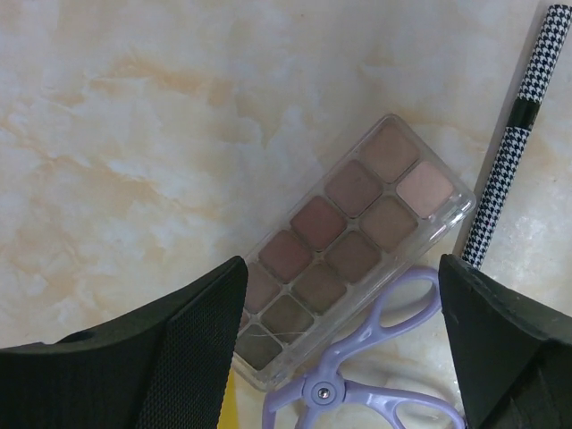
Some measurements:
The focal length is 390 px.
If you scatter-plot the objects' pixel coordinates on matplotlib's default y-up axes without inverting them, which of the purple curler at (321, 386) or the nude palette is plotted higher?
the purple curler
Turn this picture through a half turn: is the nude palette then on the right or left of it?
left
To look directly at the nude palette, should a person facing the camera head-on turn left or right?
left
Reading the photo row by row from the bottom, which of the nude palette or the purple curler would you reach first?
the purple curler
